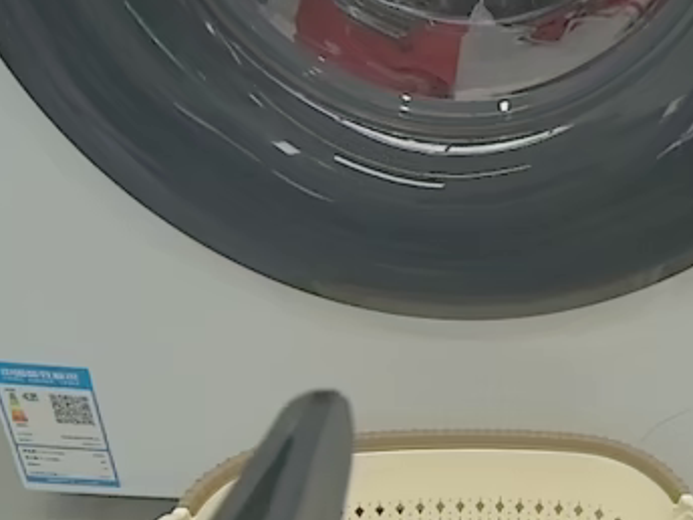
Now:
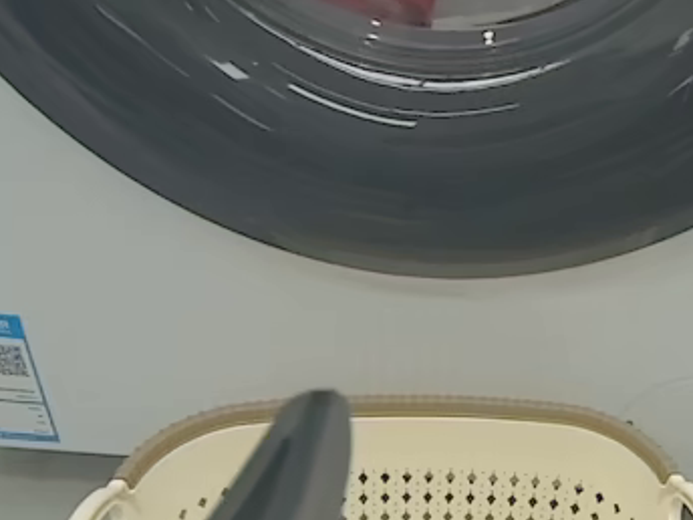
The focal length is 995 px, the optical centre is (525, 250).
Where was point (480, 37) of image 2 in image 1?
[497, 106]
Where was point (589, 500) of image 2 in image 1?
out of view
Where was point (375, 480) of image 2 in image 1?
[411, 510]
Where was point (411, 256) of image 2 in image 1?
[440, 301]
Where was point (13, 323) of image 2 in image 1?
[82, 375]
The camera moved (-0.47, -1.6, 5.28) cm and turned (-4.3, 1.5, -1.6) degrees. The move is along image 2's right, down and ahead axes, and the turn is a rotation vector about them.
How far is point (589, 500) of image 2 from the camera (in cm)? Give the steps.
Same point in image 1: out of view, so can't triangulate
Depth by eye ≈ 52.5 cm
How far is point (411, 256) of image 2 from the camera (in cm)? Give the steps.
Same point in image 1: (440, 301)
Lens distortion: small
Corrected for the turn = (440, 301) rotated by (4.3, -1.5, 1.6) degrees = (413, 224)
Disparity in y = 224 - 256 = -32 px
Pixels from centre = 224 - 250 = -26 px
Depth = (focal length * move down - pixels from centre * move ahead) / disparity = (995 * (-1.6) - (-26) * 5.28) / (-32) = (-1592 - (-137.28)) / (-32) = -1454.72 / (-32) = 45.5 cm
